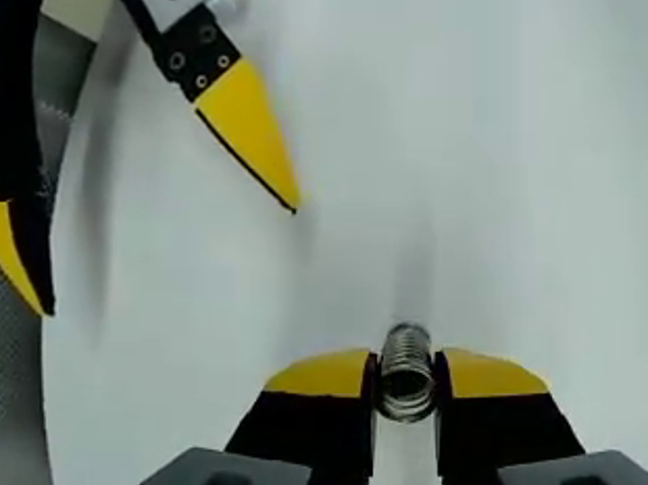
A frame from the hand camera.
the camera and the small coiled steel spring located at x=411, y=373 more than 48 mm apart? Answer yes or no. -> Yes.
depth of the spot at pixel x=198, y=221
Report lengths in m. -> ~0.186 m.
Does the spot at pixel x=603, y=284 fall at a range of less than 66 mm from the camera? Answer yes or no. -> No.
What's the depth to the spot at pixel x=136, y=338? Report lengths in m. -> ~0.187 m.
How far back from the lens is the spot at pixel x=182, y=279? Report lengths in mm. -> ~185 mm.
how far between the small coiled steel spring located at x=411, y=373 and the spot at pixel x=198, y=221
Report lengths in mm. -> ~113 mm.
